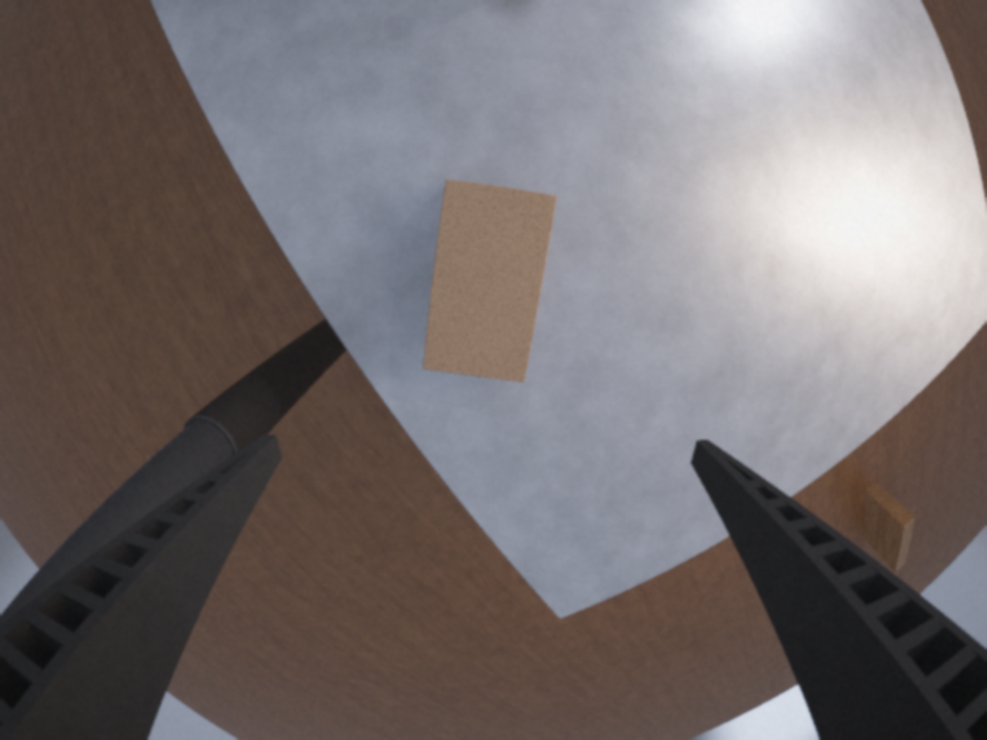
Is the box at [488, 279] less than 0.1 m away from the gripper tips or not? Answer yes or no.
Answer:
no
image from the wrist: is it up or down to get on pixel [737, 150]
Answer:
Aiming the end effector at pixel [737, 150] requires, in the camera image, a move up.
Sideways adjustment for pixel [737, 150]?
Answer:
With respect to the gripper tips, the lateral displacement of pixel [737, 150] is 0.263 m right.
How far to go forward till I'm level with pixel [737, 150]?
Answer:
Only counting the approach direction, pixel [737, 150] is forward of the fingertip plane by 0.331 m.
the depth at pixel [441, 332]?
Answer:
Measured from the camera, pixel [441, 332] is 0.384 m away.
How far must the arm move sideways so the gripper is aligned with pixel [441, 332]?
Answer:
Measured left/right from the fingertips, pixel [441, 332] sits 0.042 m left.
